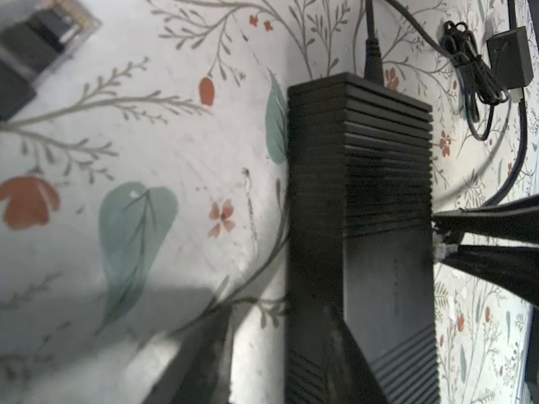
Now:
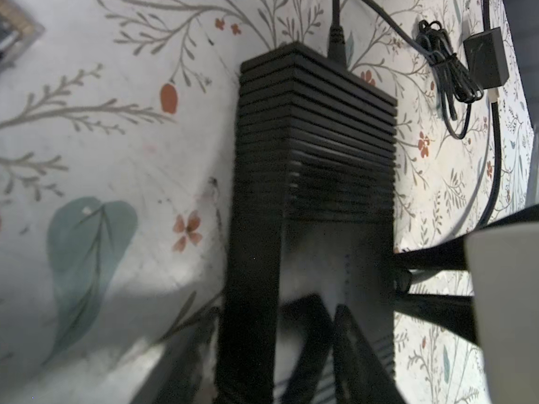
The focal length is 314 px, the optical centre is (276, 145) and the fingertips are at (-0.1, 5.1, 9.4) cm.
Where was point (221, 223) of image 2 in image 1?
[253, 212]
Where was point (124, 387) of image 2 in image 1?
[165, 361]
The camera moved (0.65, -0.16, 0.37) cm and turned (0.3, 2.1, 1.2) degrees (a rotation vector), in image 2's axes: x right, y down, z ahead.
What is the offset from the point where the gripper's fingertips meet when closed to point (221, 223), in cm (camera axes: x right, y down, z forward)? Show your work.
Same point in image 1: (253, 212)
Lens distortion: small
Corrected for the turn = (253, 212) rotated by (-0.3, -2.1, -1.2) degrees = (243, 215)
Parallax in x = 243 − 221 = 22 px
Pixels from centre = 243 − 276 = -33 px
Depth = (focal length × move right − pixels from centre × move ahead) / parallax = (314 × 0.65 − (-33) × 0.37) / 22 = (204.1 − (-12.21)) / 22 = 216.31 / 22 = 9.8 cm
Right of the camera = (x − centre x) × depth / focal length = (221 − 276) × 9.8 / 314 = -1.7 cm
Down from the camera = (y − centre y) × depth / focal length = (223 − 145) × 9.8 / 314 = 2.4 cm
From the fingertips = (right, down, depth) − fingertips = (-1.7, 2.4, 9.8) − (-0.1, 5.1, 9.4) = (-1.6, -2.7, 0.4) cm
Between the fingers? no
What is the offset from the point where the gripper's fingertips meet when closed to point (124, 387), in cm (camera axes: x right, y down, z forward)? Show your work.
Same point in image 1: (165, 361)
Lens distortion: small
Corrected for the turn = (165, 361) rotated by (-0.3, -2.1, -1.2) degrees = (156, 369)
Parallax in x = 156 − 124 = 32 px
Pixels from centre = 156 − 276 = -120 px
Depth = (focal length × move right − pixels from centre × move ahead) / parallax = (314 × 0.65 − (-120) × 0.37) / 32 = (204.1 − (-44.4)) / 32 = 248.5 / 32 = 7.8 cm
Right of the camera ≈ -3.8 cm
Down from the camera ≈ 5.6 cm
From the fingertips = (right, down, depth) − fingertips = (-3.8, 5.6, 7.8) − (-0.1, 5.1, 9.4) = (-3.7, 0.5, -1.6) cm
Between the fingers? maybe
